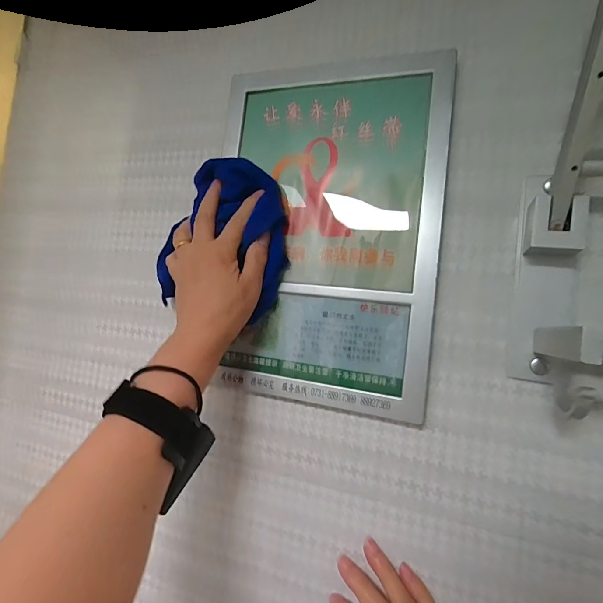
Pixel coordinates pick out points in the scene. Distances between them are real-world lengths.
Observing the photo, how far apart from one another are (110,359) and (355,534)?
31.0cm

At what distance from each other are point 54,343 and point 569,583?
0.542m

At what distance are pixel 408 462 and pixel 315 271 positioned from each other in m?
0.182

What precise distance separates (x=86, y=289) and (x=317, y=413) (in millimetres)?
312

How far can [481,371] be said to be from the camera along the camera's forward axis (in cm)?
27.7

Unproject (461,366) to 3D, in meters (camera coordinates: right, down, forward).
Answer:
(0.132, 0.054, 0.282)

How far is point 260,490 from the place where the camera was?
320 millimetres

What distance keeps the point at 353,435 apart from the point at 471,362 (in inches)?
4.61

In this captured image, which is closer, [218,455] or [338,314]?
[338,314]

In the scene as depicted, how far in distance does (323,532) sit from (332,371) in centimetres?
14.1

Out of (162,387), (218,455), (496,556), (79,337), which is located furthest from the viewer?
(79,337)

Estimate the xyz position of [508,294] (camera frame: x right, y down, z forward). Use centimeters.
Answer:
(16.6, -0.5, 27.4)

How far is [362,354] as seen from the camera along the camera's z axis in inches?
11.65

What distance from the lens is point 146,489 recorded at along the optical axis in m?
0.206

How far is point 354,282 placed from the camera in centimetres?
30.2

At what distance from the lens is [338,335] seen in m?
0.303

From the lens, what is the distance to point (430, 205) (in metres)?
0.286

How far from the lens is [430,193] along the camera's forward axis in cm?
28.6

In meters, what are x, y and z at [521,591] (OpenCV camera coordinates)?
(0.167, 0.220, 0.258)

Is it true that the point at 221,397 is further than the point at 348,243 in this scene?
Yes

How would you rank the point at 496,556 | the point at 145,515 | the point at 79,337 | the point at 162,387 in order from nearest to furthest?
the point at 145,515 → the point at 162,387 → the point at 496,556 → the point at 79,337

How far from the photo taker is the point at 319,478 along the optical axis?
306 mm

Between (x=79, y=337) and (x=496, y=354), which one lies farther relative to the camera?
(x=79, y=337)
